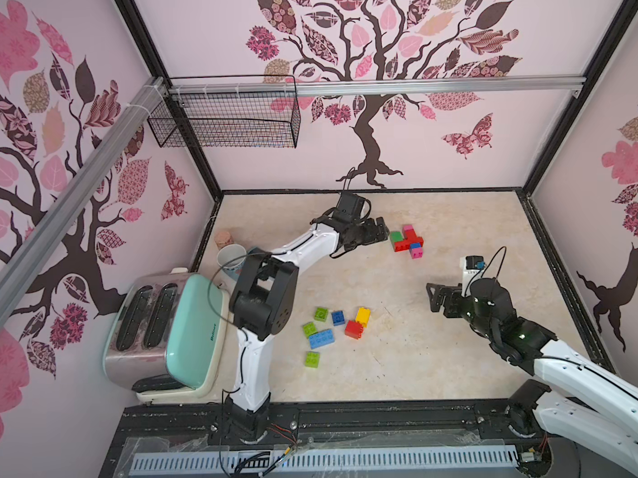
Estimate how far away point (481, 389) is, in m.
0.809
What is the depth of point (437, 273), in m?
1.015
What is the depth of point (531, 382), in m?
0.692
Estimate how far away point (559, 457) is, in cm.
71.0
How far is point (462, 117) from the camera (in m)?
1.062
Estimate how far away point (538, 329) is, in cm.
59.7
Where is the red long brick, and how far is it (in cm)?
(399, 246), 105.6 cm
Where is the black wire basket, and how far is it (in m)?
(183, 120), 1.000 m
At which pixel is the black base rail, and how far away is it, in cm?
(351, 424), 76.5 cm
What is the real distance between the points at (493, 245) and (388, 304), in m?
0.416
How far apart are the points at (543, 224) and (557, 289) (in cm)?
30.0
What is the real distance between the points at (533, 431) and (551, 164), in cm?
84.2
